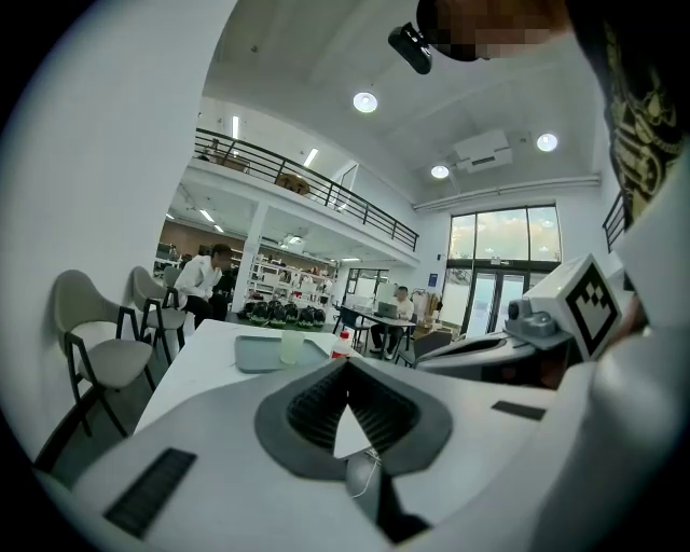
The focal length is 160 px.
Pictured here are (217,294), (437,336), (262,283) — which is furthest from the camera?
(262,283)

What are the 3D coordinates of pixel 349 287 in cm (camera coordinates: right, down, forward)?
(27.2, 50.8, 804.6)

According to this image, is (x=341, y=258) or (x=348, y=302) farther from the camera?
(x=341, y=258)

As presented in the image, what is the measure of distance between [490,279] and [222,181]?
698.9 cm

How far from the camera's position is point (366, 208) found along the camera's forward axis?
450.8 cm

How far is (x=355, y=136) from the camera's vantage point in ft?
12.55

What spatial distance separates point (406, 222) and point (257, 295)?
5.35 metres

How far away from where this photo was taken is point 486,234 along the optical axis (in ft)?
13.03

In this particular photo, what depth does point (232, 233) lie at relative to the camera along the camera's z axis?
6121mm

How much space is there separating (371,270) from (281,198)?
522.7 cm

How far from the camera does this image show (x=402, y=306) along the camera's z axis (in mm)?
2598

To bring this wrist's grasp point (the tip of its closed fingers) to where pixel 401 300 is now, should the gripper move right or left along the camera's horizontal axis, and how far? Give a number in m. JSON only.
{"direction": "right", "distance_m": 0.960}

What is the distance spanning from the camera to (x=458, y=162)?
11.159ft

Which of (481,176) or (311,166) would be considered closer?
(481,176)

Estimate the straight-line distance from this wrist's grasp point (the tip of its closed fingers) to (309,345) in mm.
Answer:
669

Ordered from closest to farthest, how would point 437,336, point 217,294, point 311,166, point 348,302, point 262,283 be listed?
point 437,336, point 217,294, point 348,302, point 262,283, point 311,166

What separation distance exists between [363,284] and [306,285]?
4299 millimetres

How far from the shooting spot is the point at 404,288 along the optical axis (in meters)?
2.65

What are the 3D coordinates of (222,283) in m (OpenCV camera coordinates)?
(-2.533, 0.122, 2.924)

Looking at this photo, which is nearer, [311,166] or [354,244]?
[354,244]

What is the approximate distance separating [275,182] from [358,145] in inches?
108.35

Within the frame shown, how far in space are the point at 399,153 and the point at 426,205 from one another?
2.06m

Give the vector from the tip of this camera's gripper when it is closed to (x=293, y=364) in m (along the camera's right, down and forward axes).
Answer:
(-0.179, 0.245, 0.390)

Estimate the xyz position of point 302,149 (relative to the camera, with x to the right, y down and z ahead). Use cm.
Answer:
(-149.9, -458.4, 483.8)

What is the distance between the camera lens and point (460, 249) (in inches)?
181.47

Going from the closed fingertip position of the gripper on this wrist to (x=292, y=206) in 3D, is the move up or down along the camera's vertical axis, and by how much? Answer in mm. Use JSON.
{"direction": "up", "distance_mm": 1613}

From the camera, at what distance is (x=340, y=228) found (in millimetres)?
3972
